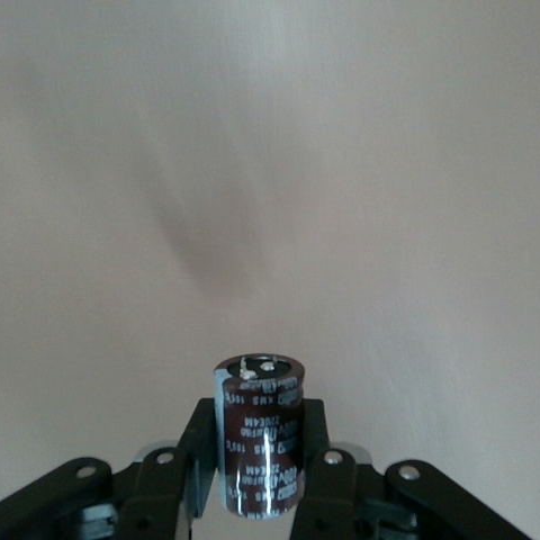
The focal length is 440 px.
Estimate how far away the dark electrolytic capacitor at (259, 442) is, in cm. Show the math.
Real span ≈ 5.2 cm
Edge pixels: (259, 353), (259, 519)
Span in the image = 519 - 353 = 166 px
Distance from the camera = focal length · real span / span in the image = 440 · 5.2 / 166 = 13.8 cm
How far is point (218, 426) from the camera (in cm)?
14.3
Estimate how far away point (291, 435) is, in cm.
13.9
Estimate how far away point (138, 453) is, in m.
0.272
